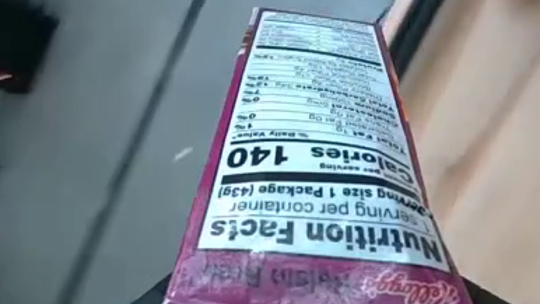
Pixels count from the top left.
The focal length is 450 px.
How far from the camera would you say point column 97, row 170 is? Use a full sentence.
As far as I can tell, point column 97, row 170 is 6.6 ft from the camera.
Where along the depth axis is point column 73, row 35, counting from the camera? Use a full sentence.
From the lens, point column 73, row 35 is about 7.5 ft away.
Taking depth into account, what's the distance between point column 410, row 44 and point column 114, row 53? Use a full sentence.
The direct distance between point column 410, row 44 and point column 114, row 53 works out to 6.1 ft.
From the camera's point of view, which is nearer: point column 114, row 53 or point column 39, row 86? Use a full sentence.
Between point column 114, row 53 and point column 39, row 86, the one more in the foreground is point column 114, row 53.
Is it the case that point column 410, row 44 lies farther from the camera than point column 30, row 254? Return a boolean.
false
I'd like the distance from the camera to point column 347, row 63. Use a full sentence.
Along the camera's viewing axis, point column 347, row 63 is 0.4 ft out.
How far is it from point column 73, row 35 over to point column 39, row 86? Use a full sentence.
As the crow flies, point column 73, row 35 to point column 39, row 86 is 1.2 ft.
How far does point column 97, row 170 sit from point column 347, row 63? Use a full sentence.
The distance from point column 347, row 63 to point column 97, row 170 is 6.7 ft.
